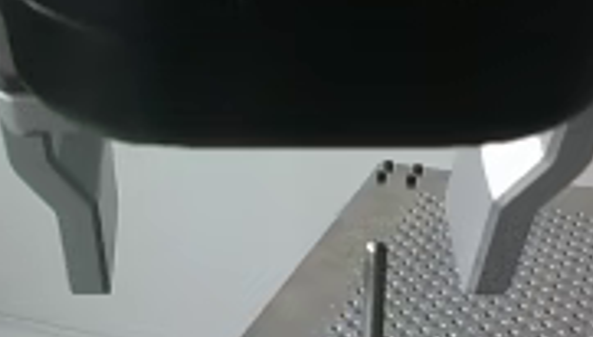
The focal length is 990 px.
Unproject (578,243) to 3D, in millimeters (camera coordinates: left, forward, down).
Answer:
(-238, 865, 65)

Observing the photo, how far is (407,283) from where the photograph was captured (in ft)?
2.643

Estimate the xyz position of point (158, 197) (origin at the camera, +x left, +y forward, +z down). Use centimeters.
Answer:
(24.3, 174.2, 5.2)

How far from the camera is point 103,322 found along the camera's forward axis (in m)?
1.903

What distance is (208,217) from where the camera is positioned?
172.2cm

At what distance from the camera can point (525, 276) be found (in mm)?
813

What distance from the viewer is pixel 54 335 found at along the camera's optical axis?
6.411 ft

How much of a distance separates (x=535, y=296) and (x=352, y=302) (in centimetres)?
14.2

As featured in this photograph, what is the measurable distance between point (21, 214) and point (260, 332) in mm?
1247

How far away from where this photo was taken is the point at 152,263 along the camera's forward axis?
1.803m

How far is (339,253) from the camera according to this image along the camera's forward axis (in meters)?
0.850

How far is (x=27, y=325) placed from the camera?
1978 mm

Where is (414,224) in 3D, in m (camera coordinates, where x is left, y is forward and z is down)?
(-0.105, 0.903, 0.050)

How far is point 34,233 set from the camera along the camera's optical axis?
1881 millimetres
